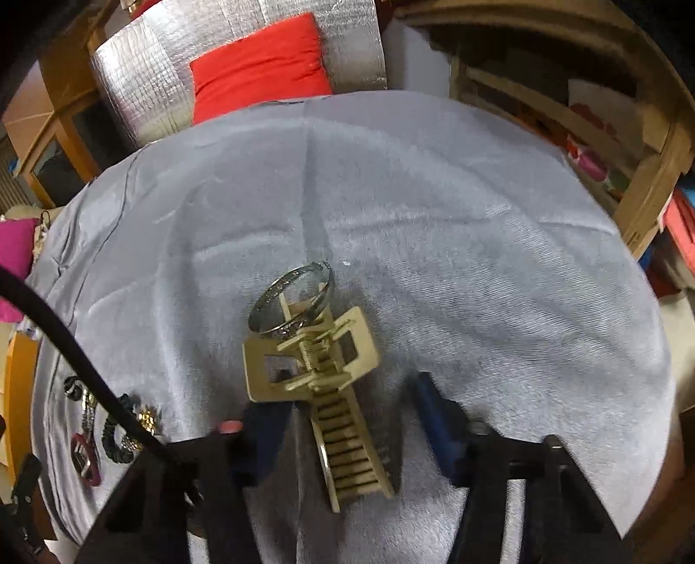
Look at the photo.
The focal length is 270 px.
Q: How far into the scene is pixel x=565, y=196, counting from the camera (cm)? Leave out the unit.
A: 20
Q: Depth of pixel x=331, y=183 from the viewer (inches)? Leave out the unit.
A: 9
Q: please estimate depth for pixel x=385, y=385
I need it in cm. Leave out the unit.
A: 13
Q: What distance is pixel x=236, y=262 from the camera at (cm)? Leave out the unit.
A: 20
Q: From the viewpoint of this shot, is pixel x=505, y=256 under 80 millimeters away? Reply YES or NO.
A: NO
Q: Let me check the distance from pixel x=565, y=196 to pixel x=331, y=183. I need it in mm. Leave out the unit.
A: 252
